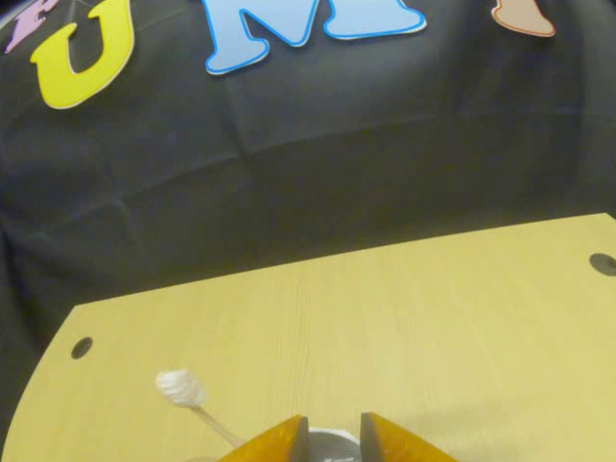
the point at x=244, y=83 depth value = 17.6 in
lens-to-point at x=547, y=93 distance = 16.3 in
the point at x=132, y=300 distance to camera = 20.0 in
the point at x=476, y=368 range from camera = 9.7 in
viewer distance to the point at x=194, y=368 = 12.9 in
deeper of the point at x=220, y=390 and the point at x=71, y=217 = the point at x=71, y=217
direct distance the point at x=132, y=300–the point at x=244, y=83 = 18.3 in
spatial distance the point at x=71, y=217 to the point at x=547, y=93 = 39.7 in
